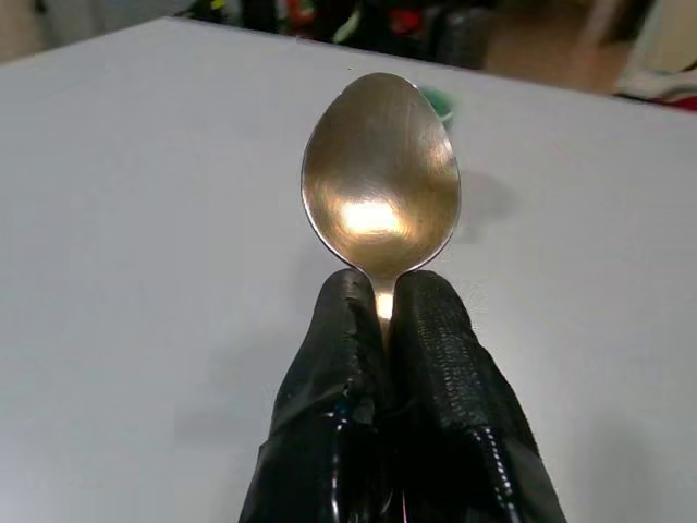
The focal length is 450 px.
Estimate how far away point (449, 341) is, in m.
0.069
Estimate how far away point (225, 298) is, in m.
0.291
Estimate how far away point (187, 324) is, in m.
0.274
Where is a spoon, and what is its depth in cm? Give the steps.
Position in the image: (379, 174)
Endpoints: (324, 243), (456, 163)
Size in pixels = sqrt((456 - 324)**2 + (243 - 163)**2) = 154 px
Actual size ~ 4.4 cm
Depth = focal length * actual size / size in pixels = 450 * 4.4 / 154 = 12.9 cm
